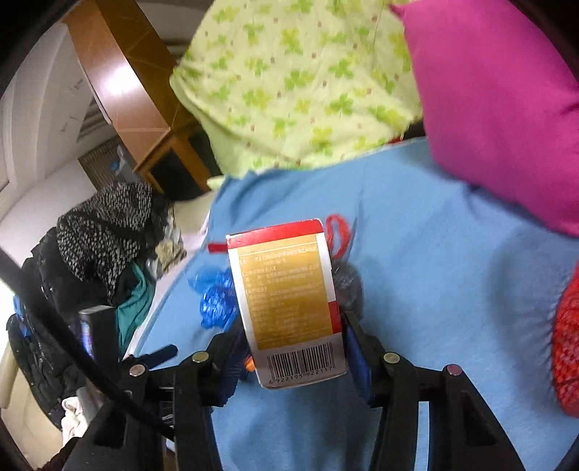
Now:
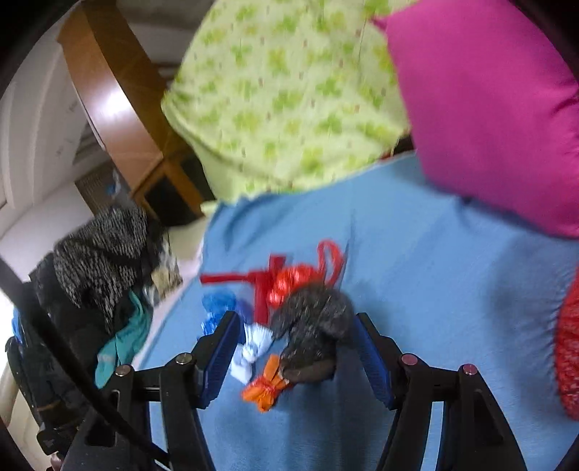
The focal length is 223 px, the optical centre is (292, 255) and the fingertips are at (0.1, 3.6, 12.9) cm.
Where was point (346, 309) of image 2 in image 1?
[353, 281]
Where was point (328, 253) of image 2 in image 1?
[336, 227]
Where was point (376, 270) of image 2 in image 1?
[384, 245]
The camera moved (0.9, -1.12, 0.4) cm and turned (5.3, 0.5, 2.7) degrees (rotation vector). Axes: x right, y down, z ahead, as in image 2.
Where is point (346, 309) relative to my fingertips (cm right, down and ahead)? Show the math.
In image 1: (353, 281)
Lens distortion: too large to triangulate
Depth by eye ≈ 23.1 cm
Right of the camera ≈ 5.7 cm
Down from the camera ≈ 5.8 cm
Offset = (right, down, depth) − fingertips = (5.7, 5.8, 23.1) − (0.1, 3.6, 12.9) = (5.6, 2.2, 10.2) cm
Between the fingers? no
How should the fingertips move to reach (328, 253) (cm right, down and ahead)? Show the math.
In image 1: (336, 227)
Lens distortion: small
With the camera's turn undone = (336, 227) rotated by (-5.3, -0.5, -2.7) degrees = (333, 246)
Shift in y = 246 − 253 = -7 px, too small to triangulate
Depth by eye ≈ 34.6 cm
Right of the camera = (x − centre x) × depth ÷ focal length = (328 − 292) × 34.6 ÷ 223 = 5.6 cm
Down from the camera = (y − centre y) × depth ÷ focal length = (253 − 255) × 34.6 ÷ 223 = -0.3 cm
Offset = (right, down, depth) − fingertips = (5.6, -0.3, 34.6) − (0.1, 3.6, 12.9) = (5.5, -3.9, 21.7) cm
Between the fingers? no
